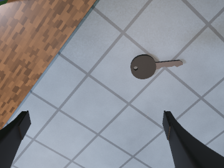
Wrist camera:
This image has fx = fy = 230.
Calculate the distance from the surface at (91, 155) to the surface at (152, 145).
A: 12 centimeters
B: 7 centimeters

B

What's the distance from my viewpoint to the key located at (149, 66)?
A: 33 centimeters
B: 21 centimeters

B

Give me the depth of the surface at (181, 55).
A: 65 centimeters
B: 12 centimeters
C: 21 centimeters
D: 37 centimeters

C

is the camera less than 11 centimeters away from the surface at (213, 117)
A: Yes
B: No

B

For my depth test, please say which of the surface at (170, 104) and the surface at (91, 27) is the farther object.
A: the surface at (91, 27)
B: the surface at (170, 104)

B

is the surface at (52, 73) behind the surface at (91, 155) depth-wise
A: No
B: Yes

A

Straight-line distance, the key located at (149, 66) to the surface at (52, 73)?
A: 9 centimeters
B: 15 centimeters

A

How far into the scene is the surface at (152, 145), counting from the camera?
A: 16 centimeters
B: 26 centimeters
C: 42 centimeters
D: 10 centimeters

B

